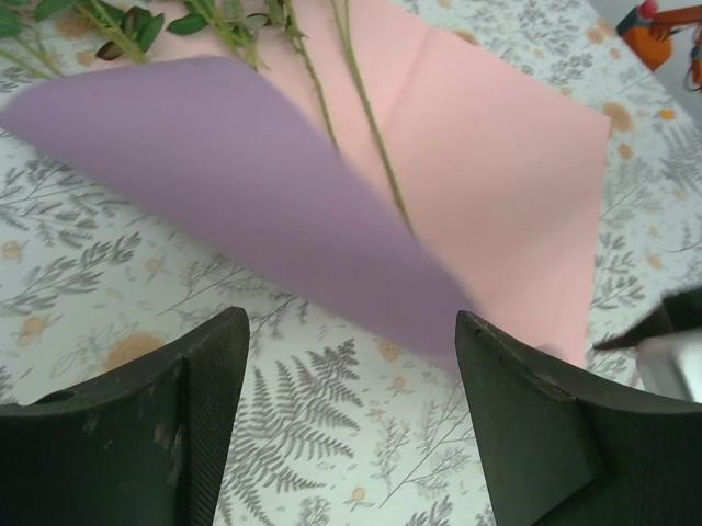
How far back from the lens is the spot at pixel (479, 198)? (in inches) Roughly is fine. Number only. 17
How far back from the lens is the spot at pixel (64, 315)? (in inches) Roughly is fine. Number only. 12
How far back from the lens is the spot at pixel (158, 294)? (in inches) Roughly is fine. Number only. 13
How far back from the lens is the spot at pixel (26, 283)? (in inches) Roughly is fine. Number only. 12
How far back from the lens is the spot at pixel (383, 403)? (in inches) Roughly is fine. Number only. 14
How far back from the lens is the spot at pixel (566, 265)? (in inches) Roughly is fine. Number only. 17
